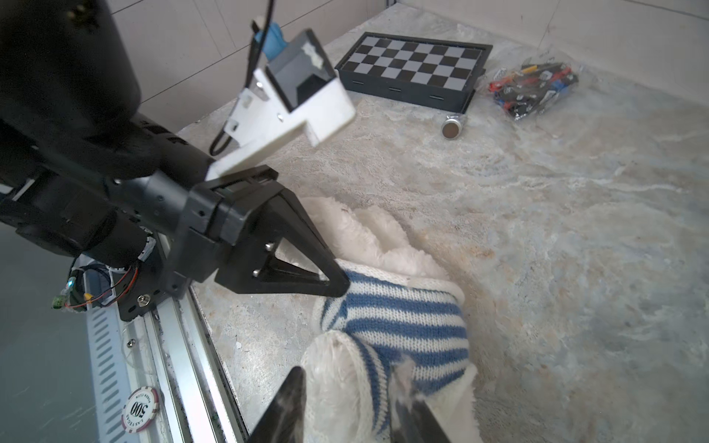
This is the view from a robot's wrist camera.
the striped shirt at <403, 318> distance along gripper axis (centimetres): 6
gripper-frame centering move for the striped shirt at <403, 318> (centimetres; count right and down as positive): +4, +3
